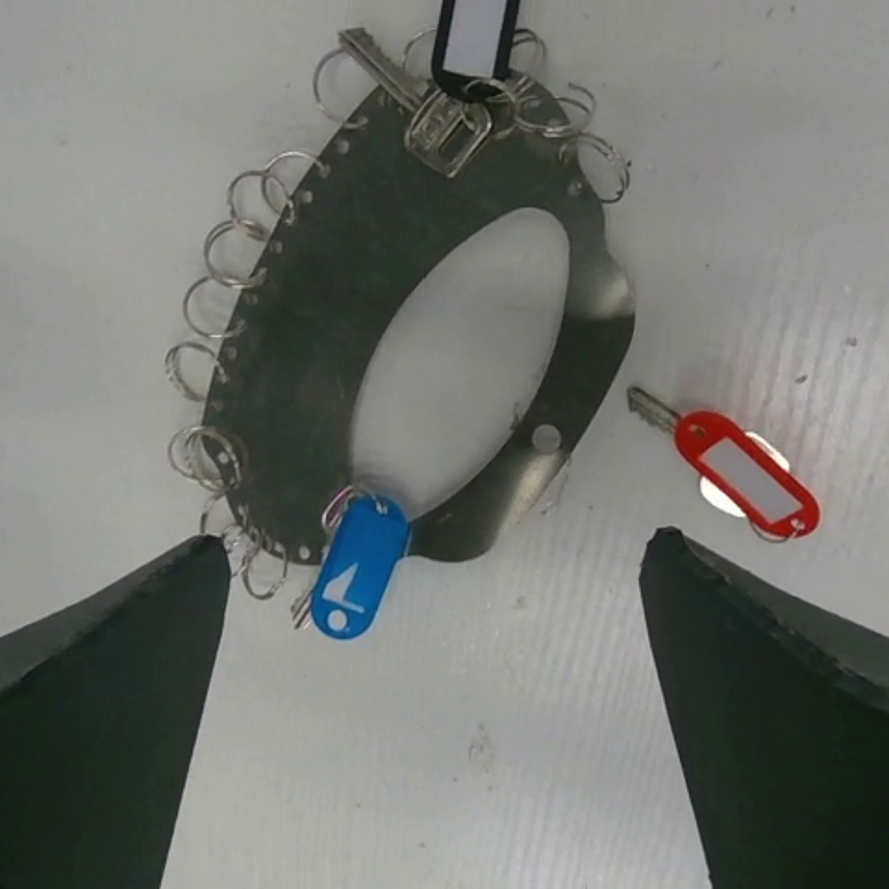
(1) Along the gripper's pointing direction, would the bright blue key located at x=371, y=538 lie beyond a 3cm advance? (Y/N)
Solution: Y
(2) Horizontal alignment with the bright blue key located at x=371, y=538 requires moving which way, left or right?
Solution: left
